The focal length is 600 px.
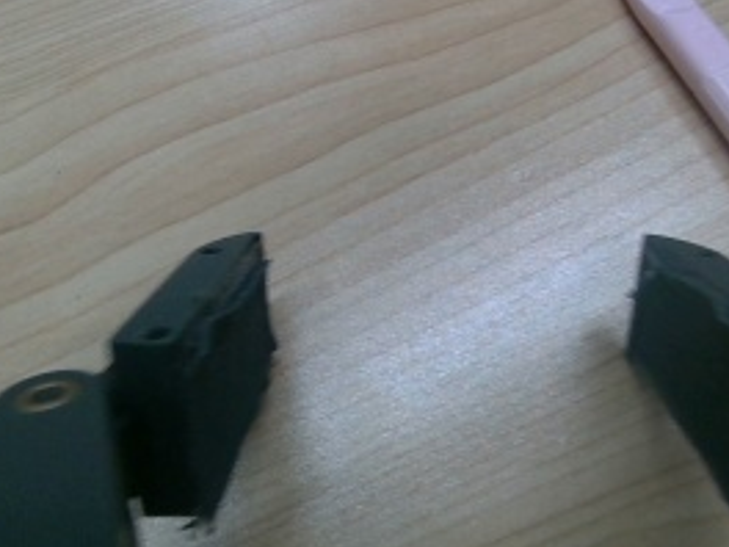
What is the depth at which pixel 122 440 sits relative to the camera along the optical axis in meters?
0.067

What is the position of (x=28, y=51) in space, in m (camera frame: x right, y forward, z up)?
(-0.076, 0.144, 0.051)

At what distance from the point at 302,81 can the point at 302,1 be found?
0.025 meters

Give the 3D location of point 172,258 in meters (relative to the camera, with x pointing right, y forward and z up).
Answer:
(-0.036, 0.118, 0.003)

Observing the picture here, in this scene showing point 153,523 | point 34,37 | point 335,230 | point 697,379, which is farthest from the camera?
point 34,37

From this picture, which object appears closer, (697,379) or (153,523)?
(697,379)

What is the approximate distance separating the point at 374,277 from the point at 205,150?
0.152 ft

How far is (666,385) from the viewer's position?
83 millimetres

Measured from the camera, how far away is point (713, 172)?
0.120 m

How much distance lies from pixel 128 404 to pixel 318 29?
10.4 cm

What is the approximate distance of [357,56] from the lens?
138 mm

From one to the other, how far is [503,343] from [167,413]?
0.200ft

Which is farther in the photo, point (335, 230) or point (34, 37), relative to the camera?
point (34, 37)

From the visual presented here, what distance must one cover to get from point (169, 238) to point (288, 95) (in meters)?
0.041

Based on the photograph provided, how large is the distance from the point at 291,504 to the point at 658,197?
3.60 inches

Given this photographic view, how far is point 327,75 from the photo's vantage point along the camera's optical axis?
13.6 centimetres

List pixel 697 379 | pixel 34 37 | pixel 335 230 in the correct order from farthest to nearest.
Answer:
1. pixel 34 37
2. pixel 335 230
3. pixel 697 379

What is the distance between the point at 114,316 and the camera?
0.374 feet

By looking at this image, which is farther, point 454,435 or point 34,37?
point 34,37

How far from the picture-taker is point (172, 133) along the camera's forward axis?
0.431 feet

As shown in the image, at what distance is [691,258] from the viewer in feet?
0.271

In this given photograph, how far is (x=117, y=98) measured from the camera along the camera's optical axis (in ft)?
0.448

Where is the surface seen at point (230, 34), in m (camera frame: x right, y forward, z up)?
(-0.031, 0.143, 0.055)
